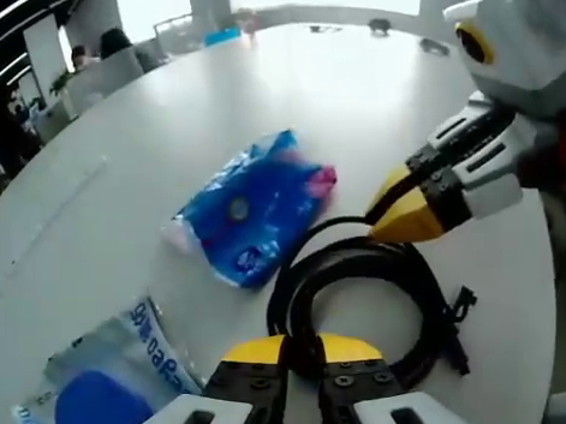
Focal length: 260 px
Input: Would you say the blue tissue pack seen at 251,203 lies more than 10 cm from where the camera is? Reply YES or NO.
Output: YES
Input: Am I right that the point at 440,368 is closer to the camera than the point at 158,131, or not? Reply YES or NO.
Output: YES
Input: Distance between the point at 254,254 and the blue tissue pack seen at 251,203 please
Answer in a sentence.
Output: I'd say 4.4 cm.
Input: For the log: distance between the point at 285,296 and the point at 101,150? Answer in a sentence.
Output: That's roughly 43.2 cm.
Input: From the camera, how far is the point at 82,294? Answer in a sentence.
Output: It's 17.5 cm away.
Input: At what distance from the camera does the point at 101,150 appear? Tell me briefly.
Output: 37.0 cm.
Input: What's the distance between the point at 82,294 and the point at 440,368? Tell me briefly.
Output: Straight line: 29.4 cm.
